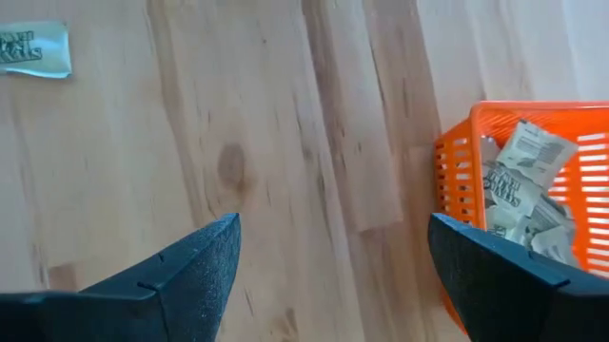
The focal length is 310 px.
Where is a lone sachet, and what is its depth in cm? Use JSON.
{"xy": [33, 49], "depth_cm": 17.6}
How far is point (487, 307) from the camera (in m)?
0.077
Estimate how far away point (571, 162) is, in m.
0.220
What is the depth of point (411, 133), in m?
0.226
